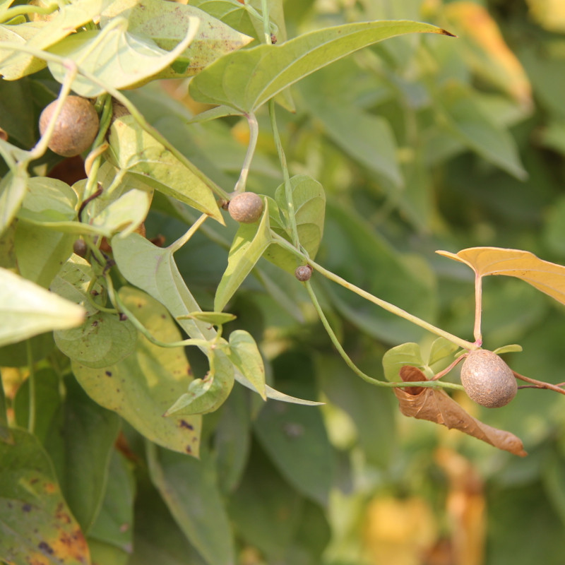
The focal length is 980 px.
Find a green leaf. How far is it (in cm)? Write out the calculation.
Pixel: (287, 63)
Opposite edges: (192, 94), (440, 29)
Size in pixels = √((440 − 192)² + (94 − 29)²) = 256 px
Real size ≈ 6.5 cm
Depth = focal length × real size / size in pixels = 980 × 6.5 / 256 = 24.9 cm
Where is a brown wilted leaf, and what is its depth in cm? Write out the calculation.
Pixel: (450, 413)
Opposite edges: (393, 389), (526, 454)
Size in pixels = √((526 − 393)² + (454 − 389)²) = 148 px
Real size ≈ 3.9 cm
Depth = focal length × real size / size in pixels = 980 × 3.9 / 148 = 25.8 cm
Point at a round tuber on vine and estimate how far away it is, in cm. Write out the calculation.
Pixel: (71, 126)
Opposite edges: (59, 154), (83, 98)
Size in pixels = √((83 − 59)² + (154 − 98)²) = 61 px
Real size ≈ 1.5 cm
Depth = focal length × real size / size in pixels = 980 × 1.5 / 61 = 24.1 cm
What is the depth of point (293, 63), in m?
0.25
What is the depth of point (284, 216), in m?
0.26
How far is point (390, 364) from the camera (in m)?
0.26
